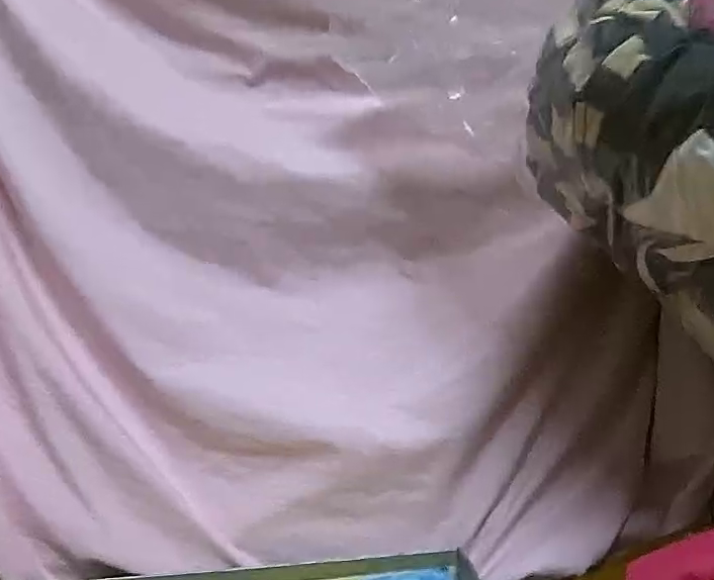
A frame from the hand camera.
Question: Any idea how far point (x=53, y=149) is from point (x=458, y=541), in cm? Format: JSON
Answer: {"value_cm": 47.6}

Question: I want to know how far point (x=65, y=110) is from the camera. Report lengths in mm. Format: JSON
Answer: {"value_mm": 626}

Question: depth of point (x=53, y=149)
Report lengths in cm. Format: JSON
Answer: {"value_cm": 62.2}

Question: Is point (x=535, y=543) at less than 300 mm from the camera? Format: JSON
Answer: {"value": false}

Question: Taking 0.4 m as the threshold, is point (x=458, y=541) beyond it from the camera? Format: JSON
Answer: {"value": true}

